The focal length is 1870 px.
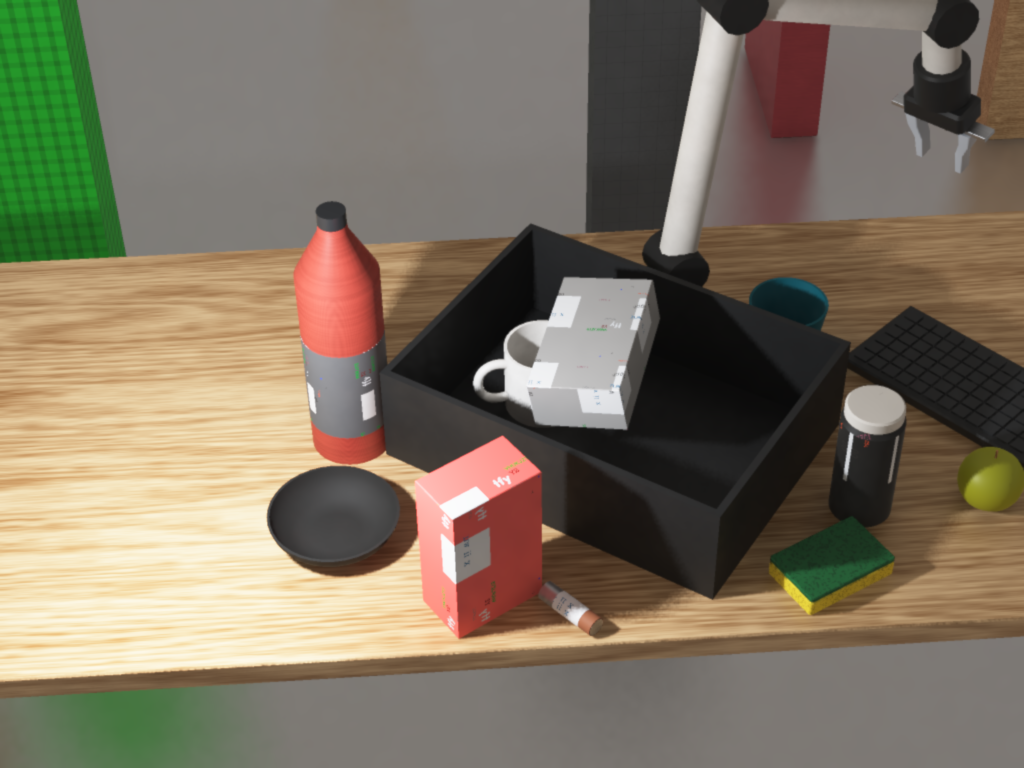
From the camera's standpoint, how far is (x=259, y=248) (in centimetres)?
382.6

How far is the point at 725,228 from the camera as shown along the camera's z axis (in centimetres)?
232.3

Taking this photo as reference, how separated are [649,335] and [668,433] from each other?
0.124m

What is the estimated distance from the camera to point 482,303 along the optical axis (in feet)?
6.852

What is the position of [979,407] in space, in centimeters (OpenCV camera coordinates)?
(51.5, 2.6, 205.7)

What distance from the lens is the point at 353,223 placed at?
3885 millimetres

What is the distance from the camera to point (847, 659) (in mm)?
3013

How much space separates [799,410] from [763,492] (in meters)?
0.092

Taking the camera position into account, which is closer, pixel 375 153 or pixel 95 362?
pixel 95 362

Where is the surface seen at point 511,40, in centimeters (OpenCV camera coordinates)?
(-0.1, -81.0, 440.0)

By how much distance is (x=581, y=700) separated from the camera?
2.958 meters

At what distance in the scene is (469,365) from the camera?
211.7 centimetres

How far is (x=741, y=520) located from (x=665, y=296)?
1.065ft

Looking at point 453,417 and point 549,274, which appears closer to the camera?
point 453,417

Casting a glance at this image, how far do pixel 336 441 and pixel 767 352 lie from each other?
480 millimetres

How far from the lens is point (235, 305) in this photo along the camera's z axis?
2225mm

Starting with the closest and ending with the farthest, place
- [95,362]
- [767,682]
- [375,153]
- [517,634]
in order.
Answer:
[517,634] < [95,362] < [767,682] < [375,153]
